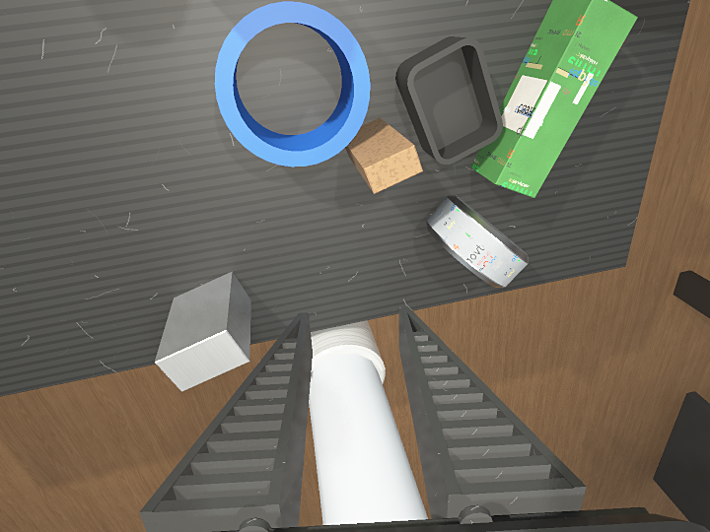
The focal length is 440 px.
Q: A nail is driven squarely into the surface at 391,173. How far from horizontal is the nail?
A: 90°.
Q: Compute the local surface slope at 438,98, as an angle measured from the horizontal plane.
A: 0°.
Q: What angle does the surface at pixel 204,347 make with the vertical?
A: 88°.
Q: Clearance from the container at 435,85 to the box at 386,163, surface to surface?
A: 22mm.
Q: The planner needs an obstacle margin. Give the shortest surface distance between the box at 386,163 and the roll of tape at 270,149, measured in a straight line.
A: 5mm.
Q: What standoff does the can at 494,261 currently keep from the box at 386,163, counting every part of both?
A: 59mm.
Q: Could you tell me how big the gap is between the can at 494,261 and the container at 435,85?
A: 27mm.
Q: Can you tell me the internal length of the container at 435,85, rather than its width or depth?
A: 70mm.
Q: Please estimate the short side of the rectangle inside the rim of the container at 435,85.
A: 49mm.
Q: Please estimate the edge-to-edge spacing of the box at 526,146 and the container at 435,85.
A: 7mm.
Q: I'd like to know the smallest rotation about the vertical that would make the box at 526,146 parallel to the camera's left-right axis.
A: 69°.
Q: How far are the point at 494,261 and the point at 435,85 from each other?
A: 142mm.
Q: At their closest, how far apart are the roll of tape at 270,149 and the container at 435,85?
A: 31mm.
